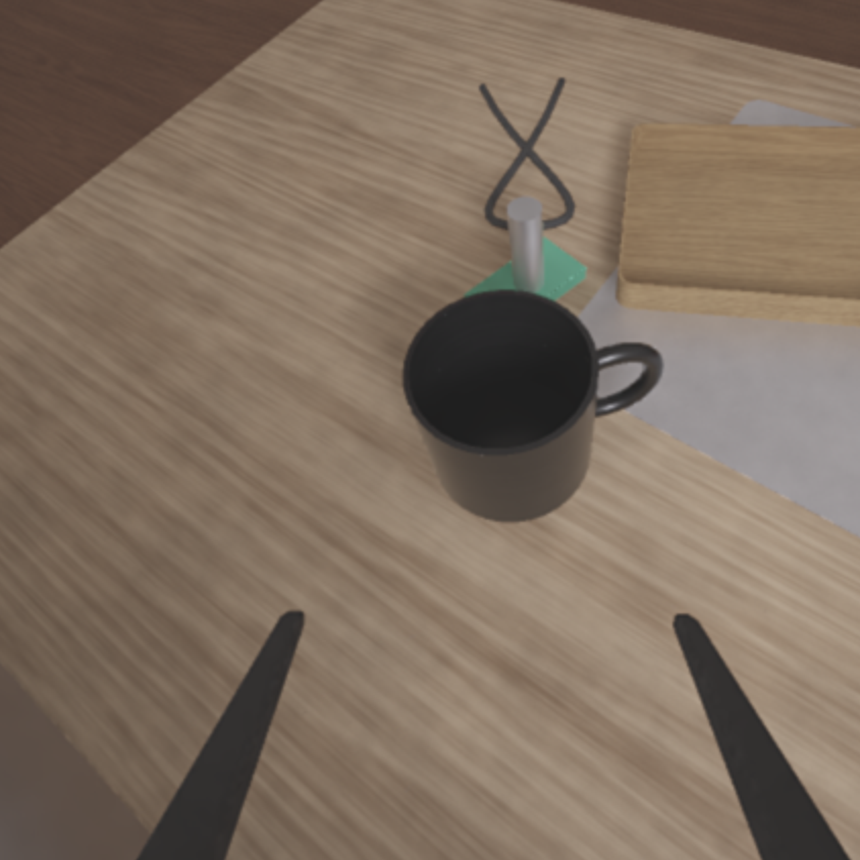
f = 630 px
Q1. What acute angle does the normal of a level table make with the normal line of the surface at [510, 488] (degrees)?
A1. 90°

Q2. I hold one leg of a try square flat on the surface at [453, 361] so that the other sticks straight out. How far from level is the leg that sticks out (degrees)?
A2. 0°

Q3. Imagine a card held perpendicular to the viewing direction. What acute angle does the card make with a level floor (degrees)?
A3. 29°

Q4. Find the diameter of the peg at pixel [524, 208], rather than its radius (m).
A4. 0.019 m

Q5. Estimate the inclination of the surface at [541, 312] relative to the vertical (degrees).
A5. 1°

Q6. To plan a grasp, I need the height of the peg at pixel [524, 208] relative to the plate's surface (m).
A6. 0.061 m

